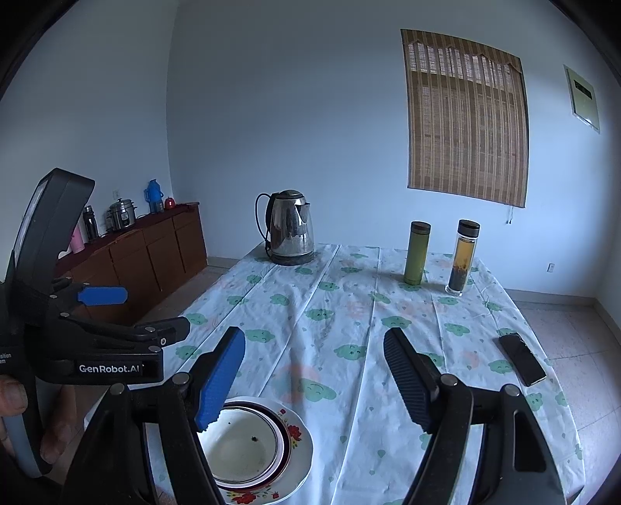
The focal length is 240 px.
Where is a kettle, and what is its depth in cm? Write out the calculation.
Location: (290, 246)
Endpoints: (280, 192), (288, 265)
Size in the image = √((288 − 280)² + (265 − 192)²) = 73 px
Real size ≈ 25.6 cm
Distance from the camera = focal length × real size / size in the image = 240 × 25.6 / 73 = 84.2 cm
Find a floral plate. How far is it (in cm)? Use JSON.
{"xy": [296, 472], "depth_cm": 21.9}
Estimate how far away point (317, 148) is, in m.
1.866
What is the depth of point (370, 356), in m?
0.445
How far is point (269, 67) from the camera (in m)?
1.603
